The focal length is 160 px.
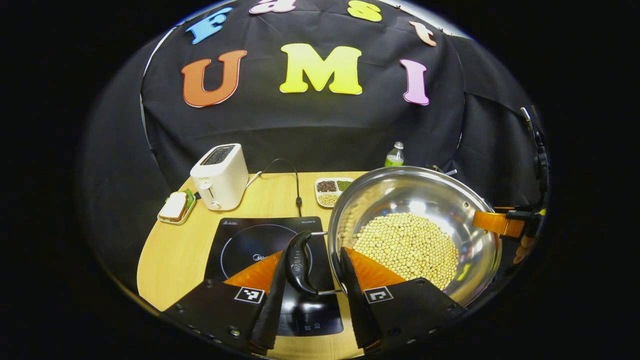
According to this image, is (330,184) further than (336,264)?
Yes

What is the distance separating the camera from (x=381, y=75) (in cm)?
51.6

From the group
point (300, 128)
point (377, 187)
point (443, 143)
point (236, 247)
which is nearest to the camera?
point (377, 187)

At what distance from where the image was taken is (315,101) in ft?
1.883

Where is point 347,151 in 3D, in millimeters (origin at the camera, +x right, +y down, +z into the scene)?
(133, -167, 720)

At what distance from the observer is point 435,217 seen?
0.708ft

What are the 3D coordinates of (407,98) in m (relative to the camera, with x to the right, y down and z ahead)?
(0.429, -0.466, 0.582)

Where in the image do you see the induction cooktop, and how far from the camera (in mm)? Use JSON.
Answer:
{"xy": [250, 240], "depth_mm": 321}

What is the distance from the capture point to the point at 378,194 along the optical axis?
23.0 cm

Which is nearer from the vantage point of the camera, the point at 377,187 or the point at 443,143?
the point at 377,187

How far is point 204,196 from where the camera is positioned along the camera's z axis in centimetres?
39.6

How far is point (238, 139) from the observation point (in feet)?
2.044

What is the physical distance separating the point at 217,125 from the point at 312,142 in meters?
0.445

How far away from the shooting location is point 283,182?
2.008 ft

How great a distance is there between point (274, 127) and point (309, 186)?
12.76 inches

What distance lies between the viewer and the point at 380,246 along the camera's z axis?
0.186 m

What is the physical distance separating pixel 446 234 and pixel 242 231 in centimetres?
42.9

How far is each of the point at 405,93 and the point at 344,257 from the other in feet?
2.680
